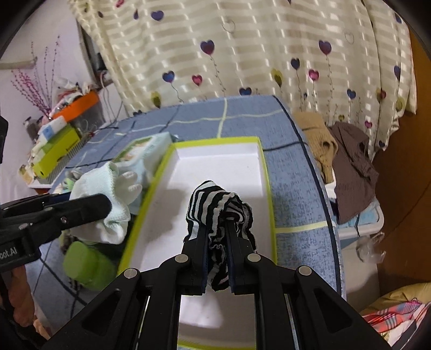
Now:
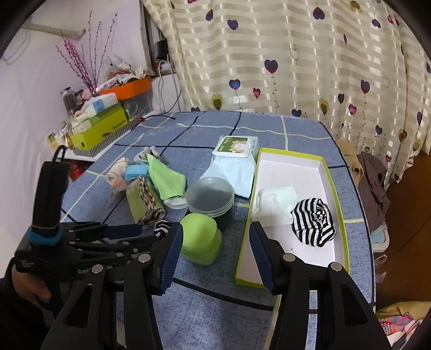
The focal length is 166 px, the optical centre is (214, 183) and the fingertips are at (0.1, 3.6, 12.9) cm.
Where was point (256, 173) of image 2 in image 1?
[155, 178]
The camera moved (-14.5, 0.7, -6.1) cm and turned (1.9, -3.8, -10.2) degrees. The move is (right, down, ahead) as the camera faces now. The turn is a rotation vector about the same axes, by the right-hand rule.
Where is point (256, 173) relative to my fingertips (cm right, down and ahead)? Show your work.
Same point in image 1: (155, 178)
Lens distortion: small
Without the rotation = (155, 178) rotated by (-1.9, 3.8, 10.2) degrees = (168, 174)
Disparity in x = 168 - 256 = -88 px
Pixels from centre = 168 - 214 = -46 px
Depth = (focal length · move right - pixels from centre · move ahead) / disparity = (166 · (-14.5) - (-46) · (-6.1)) / (-88) = (-2407 - 280.6) / (-88) = -2687.6 / (-88) = 30.5 cm
Right of the camera = (x - centre x) · depth / focal length = (256 - 214) · 30.5 / 166 = 7.7 cm
Down from the camera = (y - centre y) · depth / focal length = (173 - 183) · 30.5 / 166 = -1.8 cm
Offset = (right, down, depth) - fingertips = (7.7, -1.8, 30.5) - (0.1, 3.6, 12.9) = (7.6, -5.4, 17.6) cm
If I closed now, would that point be between the fingertips? no
